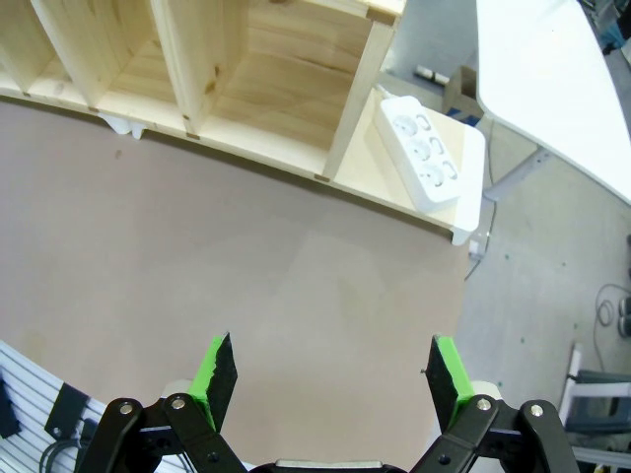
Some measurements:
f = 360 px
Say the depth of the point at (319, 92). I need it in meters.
The camera is 0.504 meters from the point at (319, 92).

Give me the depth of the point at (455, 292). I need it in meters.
It's roughly 0.523 meters from the lens.

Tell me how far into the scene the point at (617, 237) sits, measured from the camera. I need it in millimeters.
Estimated at 1810 millimeters.

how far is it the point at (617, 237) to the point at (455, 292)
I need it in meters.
Close to 2.238 meters.

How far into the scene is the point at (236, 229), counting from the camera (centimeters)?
It's 50.2 centimeters away.

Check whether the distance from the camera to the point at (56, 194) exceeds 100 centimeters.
No.

